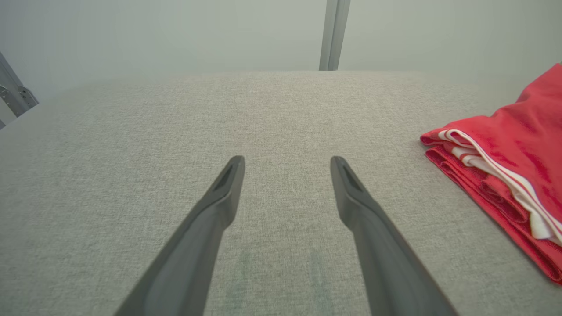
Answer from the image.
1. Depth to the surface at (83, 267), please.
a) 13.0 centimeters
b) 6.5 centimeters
a) 13.0 centimeters
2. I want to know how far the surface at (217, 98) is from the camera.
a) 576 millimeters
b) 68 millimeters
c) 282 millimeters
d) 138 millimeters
c) 282 millimeters
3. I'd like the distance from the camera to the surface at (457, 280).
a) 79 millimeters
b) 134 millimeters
b) 134 millimeters
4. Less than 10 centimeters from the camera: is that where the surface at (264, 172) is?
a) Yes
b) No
b) No
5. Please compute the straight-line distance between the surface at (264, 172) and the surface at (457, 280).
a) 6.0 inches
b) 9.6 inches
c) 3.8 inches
a) 6.0 inches
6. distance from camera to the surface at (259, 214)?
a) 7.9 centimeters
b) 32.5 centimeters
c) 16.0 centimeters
c) 16.0 centimeters
